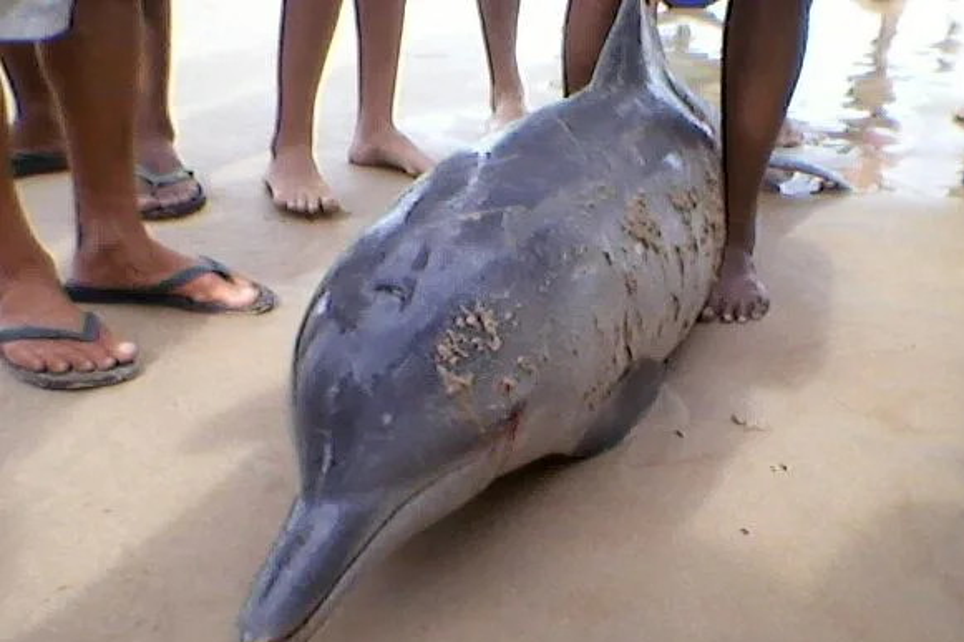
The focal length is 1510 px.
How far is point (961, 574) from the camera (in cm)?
156.8
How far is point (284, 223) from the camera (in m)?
2.343
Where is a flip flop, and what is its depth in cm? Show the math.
Position in the image: (168, 292)
Edges: (67, 291), (276, 294)
Apparent size = sqrt((276 - 67)^2 + (294 - 291)^2) = 209 px
True size ≈ 28.0 cm
Distance from the camera = focal length * true size / apparent size = 1510 * 28.0 / 209 = 202.3 cm
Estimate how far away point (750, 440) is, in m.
1.765
